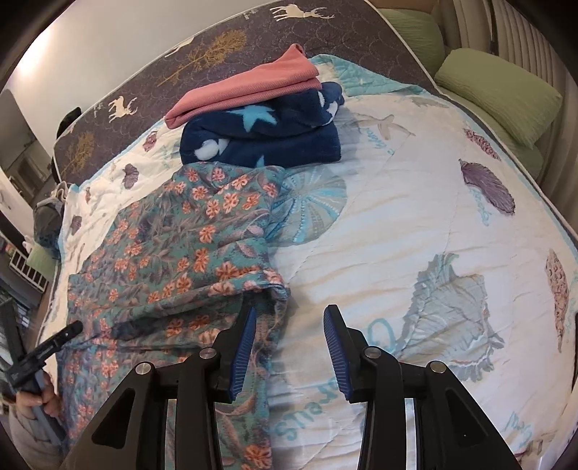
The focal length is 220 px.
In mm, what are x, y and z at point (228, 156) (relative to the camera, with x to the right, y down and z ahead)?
(-75, -114, 238)

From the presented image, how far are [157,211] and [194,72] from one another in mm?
809

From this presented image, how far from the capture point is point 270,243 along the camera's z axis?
185 mm

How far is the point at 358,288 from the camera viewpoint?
5.71 inches

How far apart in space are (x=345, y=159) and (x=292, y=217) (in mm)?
106

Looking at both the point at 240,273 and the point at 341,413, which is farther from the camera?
the point at 240,273

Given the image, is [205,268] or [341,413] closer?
[341,413]

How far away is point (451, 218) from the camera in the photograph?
17.4 centimetres

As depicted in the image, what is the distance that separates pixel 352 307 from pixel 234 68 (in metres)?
0.89

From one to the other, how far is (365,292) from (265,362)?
78 mm

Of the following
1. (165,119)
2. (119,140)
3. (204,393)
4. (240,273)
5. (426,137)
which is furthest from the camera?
(119,140)

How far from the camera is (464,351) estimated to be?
0.10m

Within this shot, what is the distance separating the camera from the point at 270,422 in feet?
0.34

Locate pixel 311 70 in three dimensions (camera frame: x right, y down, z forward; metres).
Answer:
(0.021, -0.199, 0.181)

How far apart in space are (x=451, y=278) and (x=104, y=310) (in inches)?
13.73

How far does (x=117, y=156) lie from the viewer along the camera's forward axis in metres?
0.70

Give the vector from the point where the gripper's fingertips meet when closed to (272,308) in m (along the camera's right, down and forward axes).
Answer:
(-0.013, -0.001, 0.012)

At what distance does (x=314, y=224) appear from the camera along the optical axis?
0.613 feet

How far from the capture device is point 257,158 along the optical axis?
0.23 metres

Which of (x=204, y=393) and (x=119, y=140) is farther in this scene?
(x=119, y=140)

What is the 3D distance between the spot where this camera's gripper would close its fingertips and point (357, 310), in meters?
0.04

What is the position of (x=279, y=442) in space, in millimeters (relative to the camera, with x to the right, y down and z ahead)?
(-7, 110, 95)

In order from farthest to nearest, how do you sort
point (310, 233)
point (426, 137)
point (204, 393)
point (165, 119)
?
point (426, 137)
point (165, 119)
point (310, 233)
point (204, 393)

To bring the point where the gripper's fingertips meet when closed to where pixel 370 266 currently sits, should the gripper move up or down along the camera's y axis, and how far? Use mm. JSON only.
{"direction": "up", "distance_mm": 27}

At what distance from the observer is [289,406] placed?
108 millimetres

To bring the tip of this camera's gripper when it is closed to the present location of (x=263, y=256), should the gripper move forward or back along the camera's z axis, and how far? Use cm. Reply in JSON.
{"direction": "forward", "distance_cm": 3.3}

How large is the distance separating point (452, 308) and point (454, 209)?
0.12 metres
